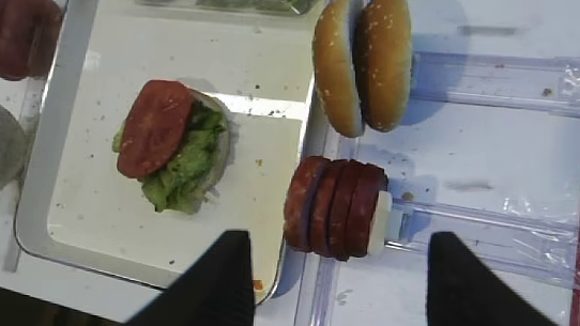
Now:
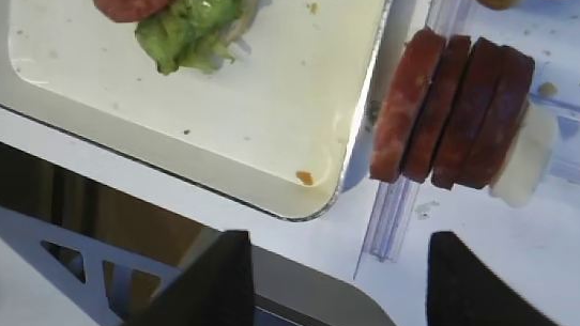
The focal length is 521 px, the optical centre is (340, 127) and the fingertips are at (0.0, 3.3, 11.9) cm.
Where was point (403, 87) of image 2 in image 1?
[299, 179]
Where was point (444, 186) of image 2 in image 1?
[340, 255]
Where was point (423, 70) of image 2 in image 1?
[310, 169]
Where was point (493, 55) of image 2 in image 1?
[357, 165]
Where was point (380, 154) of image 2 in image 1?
[289, 221]
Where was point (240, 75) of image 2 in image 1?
[212, 213]
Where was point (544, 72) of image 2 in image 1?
[404, 185]
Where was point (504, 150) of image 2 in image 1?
[368, 220]
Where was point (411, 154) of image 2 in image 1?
[311, 227]
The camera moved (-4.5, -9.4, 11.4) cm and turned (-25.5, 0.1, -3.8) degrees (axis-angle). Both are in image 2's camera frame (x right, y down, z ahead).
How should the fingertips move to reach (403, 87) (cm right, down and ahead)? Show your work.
Same point in image 1: (299, 179)
Lens distortion: small
Without the rotation = (299, 179) rotated by (25.5, -0.1, 3.8) degrees = (300, -64)
Shift in y = -64 - 87 = -151 px
Pixels from centre = -64 - 127 = -191 px
Depth = (focal length * move down - pixels from centre * move ahead) / shift = (521 * (-9.4) - (-191) * 11.4) / (-151) = (-4897.4 - (-2177.4)) / (-151) = -2720 / (-151) = 18.0 cm
Right of the camera = (x - centre x) * depth / focal length = (403 - 340) * 18.0 / 521 = 2.2 cm
Down from the camera = (y - centre y) * depth / focal length = (87 - 127) * 18.0 / 521 = -1.4 cm
From the fingertips = (right, down, depth) - fingertips = (2.2, -1.4, 18.0) - (0.0, 3.3, 11.9) = (2.2, -4.7, 6.1) cm
Would closing now pinch that exact spot? no
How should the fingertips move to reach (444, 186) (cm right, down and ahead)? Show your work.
Same point in image 1: (340, 255)
Lens distortion: small
Without the rotation = (340, 255) rotated by (25.5, -0.1, 3.8) degrees = (338, 19)
Shift in y = 19 - 186 = -167 px
Pixels from centre = 19 - 127 = -108 px
Depth = (focal length * move down - pixels from centre * move ahead) / shift = (521 * (-9.4) - (-108) * 11.4) / (-167) = (-4897.4 - (-1231.2)) / (-167) = -3666.2 / (-167) = 22.0 cm
Right of the camera = (x - centre x) * depth / focal length = (444 - 340) * 22.0 / 521 = 4.4 cm
Down from the camera = (y - centre y) * depth / focal length = (186 - 127) * 22.0 / 521 = 2.5 cm
From the fingertips = (right, down, depth) - fingertips = (4.4, 2.5, 22.0) - (0.0, 3.3, 11.9) = (4.4, -0.8, 10.1) cm
Would closing now pinch that exact spot? no
